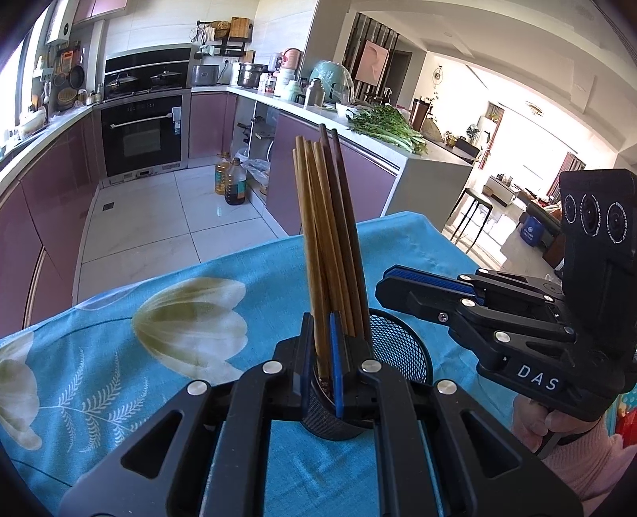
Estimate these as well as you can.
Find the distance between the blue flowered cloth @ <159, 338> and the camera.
0.20 m.

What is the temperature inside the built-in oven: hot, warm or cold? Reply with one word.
Unknown

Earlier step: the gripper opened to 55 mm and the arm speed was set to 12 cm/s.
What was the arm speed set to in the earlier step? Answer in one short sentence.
The arm speed was set to 12 cm/s.

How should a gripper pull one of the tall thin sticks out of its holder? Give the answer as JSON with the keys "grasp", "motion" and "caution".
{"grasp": "pinch one stick near its upper end", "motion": "lift straight up slowly until it clears the rim", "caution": "avoid tipping the mesh holder or dragging the other sticks along"}

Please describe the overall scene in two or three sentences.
The view looks out over a surface covered with a blue flowered cloth, where a black mesh holder contains several wooden chopsticks. Behind it is a kitchen with purple cabinets, a built-in oven, and a pale countertop with leafy greens and various kitchen items. Black gripper parts fill the lower foreground, and a hand is partly visible at the lower right.

